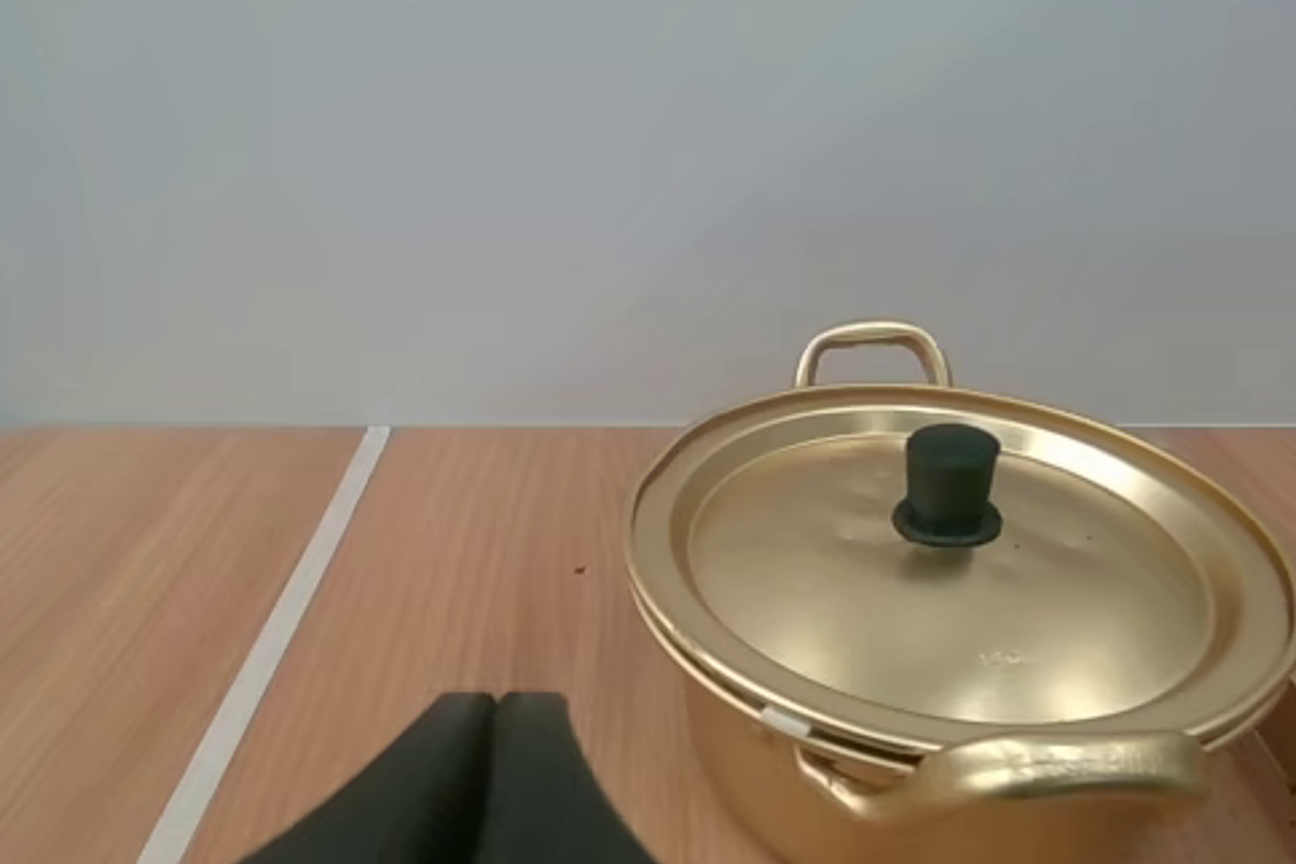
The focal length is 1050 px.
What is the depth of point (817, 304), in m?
0.458
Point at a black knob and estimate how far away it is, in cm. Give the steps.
Position in the image: (948, 487)
Edges: (945, 425), (945, 546)
Size in pixels = 546 - 425 = 121 px
Physical size ≈ 3.1 cm
Depth = focal length * physical size / size in pixels = 1050 * 3.1 / 121 = 26.9 cm
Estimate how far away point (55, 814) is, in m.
0.297
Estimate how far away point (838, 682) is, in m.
0.235
